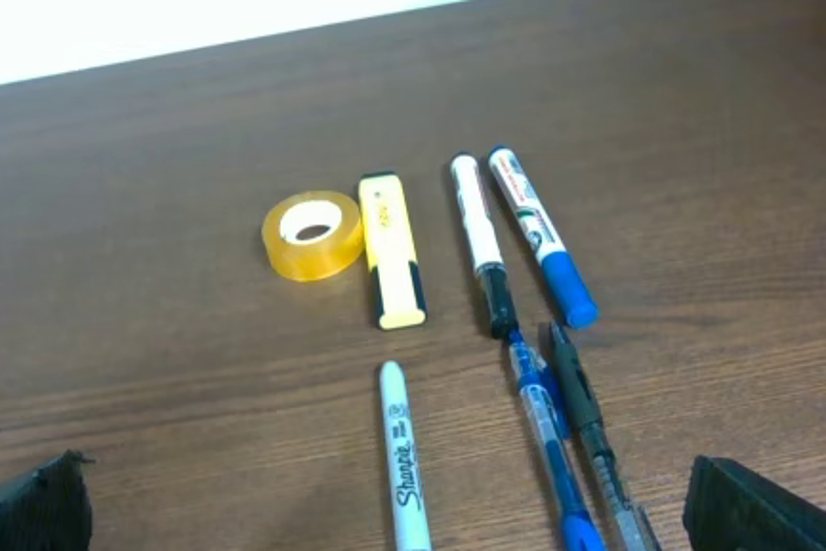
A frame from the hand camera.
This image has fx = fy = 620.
Would a leftward swipe starting at the Sharpie pen seen at <413, 546>, as seen by the camera, head toward the blue pen seen at <582, 540>? no
If this photo were rotated a full 360 degrees, would the blue pen seen at <582, 540> end up to the left or right of the glossy tape roll? right
A rope from the camera is just long enough to reach the glossy tape roll. Would it reach the blue pen seen at <582, 540> too? yes
